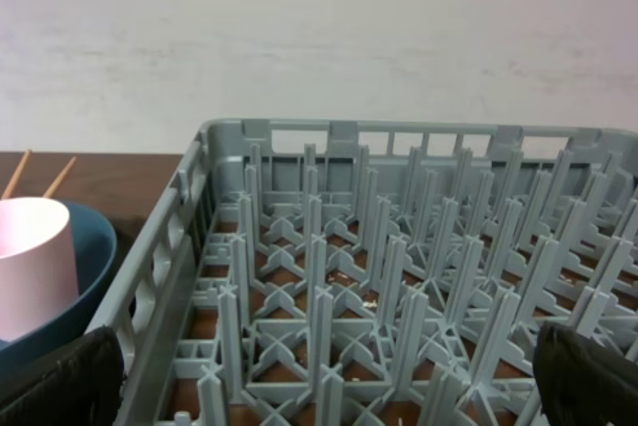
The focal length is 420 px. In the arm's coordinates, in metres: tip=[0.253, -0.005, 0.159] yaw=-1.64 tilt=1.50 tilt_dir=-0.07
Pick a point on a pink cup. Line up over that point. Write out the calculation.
Pink cup: pixel (9, 229)
Where the gripper would land: below the picture
Gap right in the picture ≈ -0.222 m
Gap up in the picture ≈ 0.188 m
Picture right, in the arm's axes = (cos(yaw), sin(yaw)) = (cos(-1.64), sin(-1.64)) = (-0.069, -0.998)
Picture up, in the arm's axes = (-sin(yaw), cos(yaw)) = (0.998, -0.069)
Move = gap right × picture right + gap up × picture up = -0.222 × (-0.069, -0.998) + 0.188 × (0.998, -0.069) = (0.203, 0.209) m
Target = tip + move = (0.253, -0.005) + (0.203, 0.209) = (0.456, 0.204) m
Length of the move = √(0.203² + 0.209²) = 0.291 m
Lined up before the move (within 0.02 m)? 0.291 ≥ 0.02, so no
